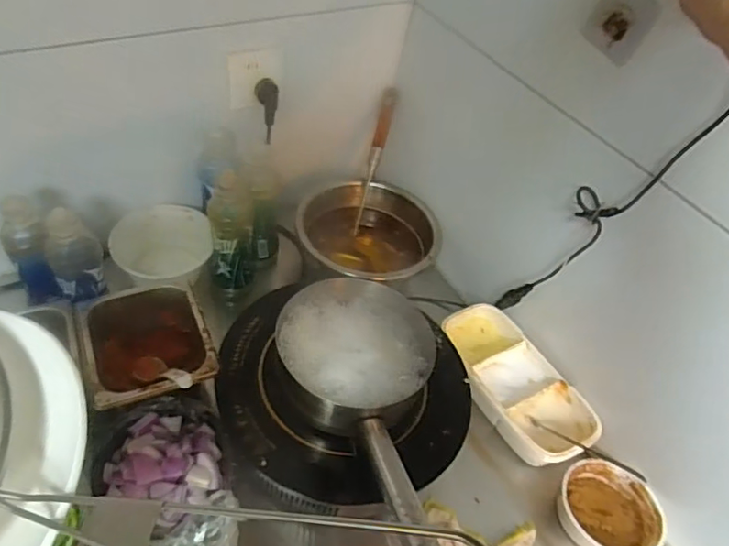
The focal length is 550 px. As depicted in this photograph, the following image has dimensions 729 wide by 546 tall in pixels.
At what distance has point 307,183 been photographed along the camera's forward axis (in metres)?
1.007

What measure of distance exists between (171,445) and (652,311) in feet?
1.915

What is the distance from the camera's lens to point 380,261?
962mm

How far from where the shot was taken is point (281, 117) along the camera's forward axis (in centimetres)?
86.0

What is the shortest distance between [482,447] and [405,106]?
1.831 feet

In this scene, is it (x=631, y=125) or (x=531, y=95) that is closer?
(x=631, y=125)

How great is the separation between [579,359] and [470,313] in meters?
0.157

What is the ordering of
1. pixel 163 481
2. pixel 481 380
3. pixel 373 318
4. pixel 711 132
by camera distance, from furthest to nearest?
pixel 481 380, pixel 373 318, pixel 163 481, pixel 711 132

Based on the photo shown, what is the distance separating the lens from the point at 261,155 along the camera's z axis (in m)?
0.865

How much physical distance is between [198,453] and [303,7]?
652mm

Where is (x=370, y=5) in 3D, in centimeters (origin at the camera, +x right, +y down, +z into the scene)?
(0.5, -40.7, 84.9)

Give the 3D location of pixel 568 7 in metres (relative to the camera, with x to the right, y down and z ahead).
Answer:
(0.218, -0.292, 0.651)

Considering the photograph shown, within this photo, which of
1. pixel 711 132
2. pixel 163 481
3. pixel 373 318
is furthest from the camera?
pixel 373 318

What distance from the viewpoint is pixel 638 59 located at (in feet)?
1.971

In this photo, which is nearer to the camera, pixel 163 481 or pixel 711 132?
pixel 711 132

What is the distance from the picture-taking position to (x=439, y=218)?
3.050 ft

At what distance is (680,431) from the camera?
69.9 centimetres

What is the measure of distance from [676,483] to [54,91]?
93.8 cm

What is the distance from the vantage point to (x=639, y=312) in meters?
0.694

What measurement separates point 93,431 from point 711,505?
725mm

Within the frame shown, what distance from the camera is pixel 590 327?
754mm

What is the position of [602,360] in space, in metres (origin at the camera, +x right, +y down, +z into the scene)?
(0.300, 0.113, 0.757)

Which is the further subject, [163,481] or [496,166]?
[496,166]
